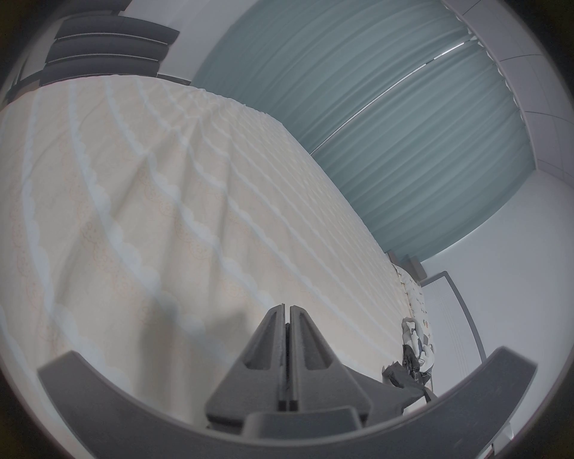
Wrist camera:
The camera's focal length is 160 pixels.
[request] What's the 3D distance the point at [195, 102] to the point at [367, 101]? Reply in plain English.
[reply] About 1282 mm.
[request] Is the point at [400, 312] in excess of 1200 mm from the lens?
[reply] no
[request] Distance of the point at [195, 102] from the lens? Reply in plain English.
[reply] 284 mm or so.
